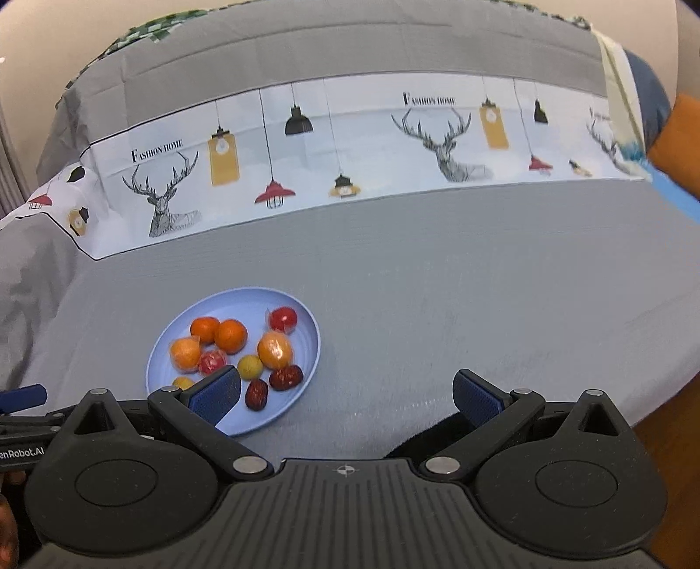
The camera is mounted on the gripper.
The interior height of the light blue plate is 0.8 inches.
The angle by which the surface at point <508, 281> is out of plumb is 90°.
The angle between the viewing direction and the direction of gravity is 49°.
